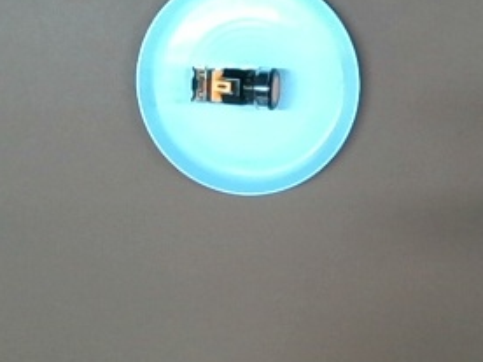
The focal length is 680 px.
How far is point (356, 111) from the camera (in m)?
0.566
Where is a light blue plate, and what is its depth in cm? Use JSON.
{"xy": [237, 18], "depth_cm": 56.4}
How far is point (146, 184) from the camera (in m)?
0.601
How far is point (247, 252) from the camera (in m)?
0.610
